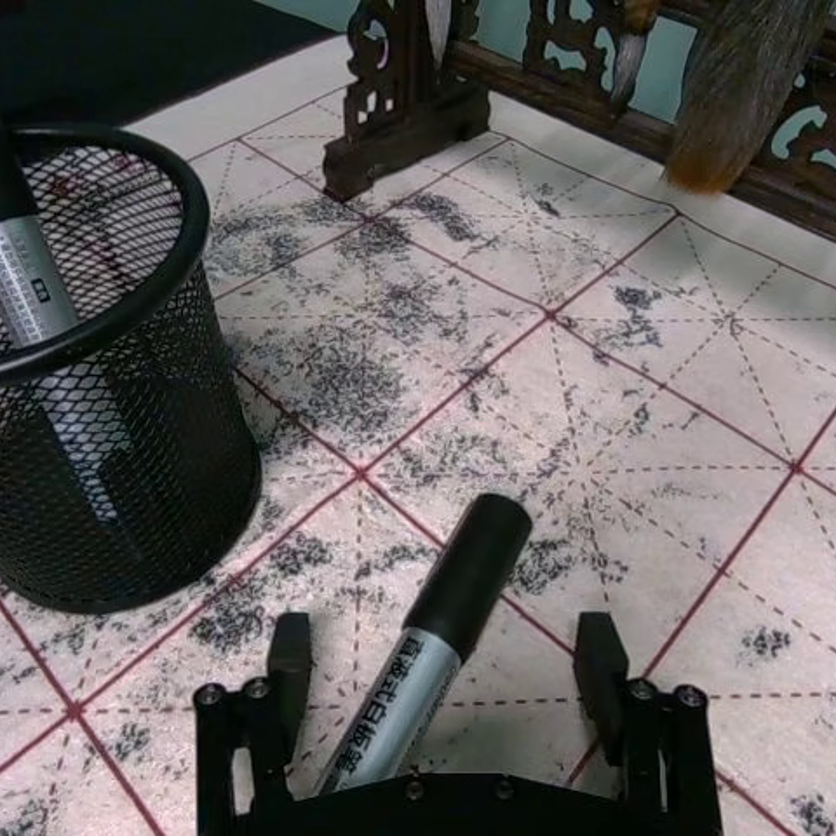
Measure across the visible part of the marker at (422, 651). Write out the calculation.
Physical size: about 1.6 cm
Opposite edges: (398, 638), (457, 669)
Apparent size = sqrt((457 - 398)^2 + (669 - 638)^2) = 67 px
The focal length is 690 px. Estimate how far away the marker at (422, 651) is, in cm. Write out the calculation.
Depth = focal length * physical size / apparent size = 690 * 1.6 / 67 = 16.5 cm
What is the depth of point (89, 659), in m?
0.180
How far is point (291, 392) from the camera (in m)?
0.239
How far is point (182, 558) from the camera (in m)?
0.186
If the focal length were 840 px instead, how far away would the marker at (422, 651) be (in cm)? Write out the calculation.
Depth = focal length * physical size / apparent size = 840 * 1.6 / 67 = 20.1 cm
